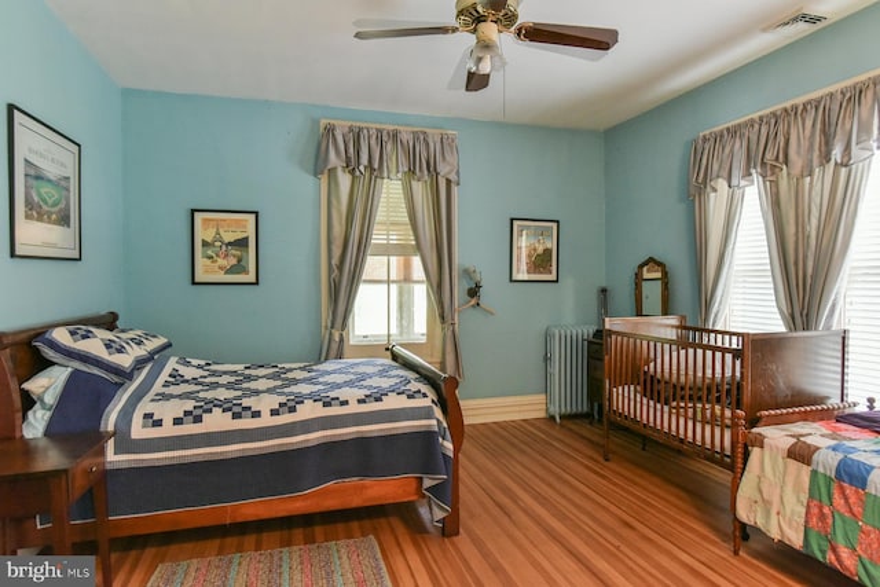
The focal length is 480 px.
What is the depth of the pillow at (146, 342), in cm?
270.2
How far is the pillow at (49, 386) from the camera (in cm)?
198.8
